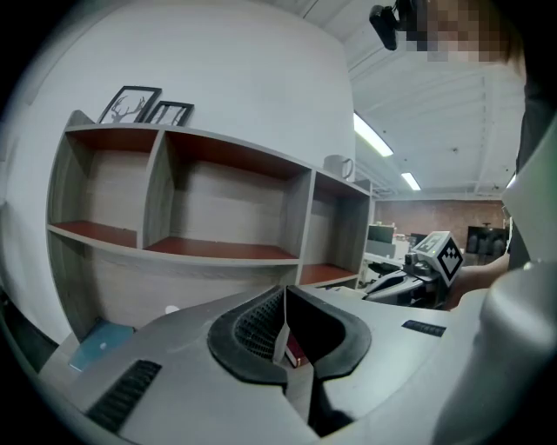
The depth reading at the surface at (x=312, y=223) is 17.9 inches.
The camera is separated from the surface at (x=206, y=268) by 12.3 inches.
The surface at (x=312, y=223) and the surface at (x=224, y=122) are 16.7 inches apart.
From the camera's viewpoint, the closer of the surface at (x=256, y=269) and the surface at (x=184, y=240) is the surface at (x=184, y=240).
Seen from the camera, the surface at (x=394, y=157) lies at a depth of 83.4 inches.
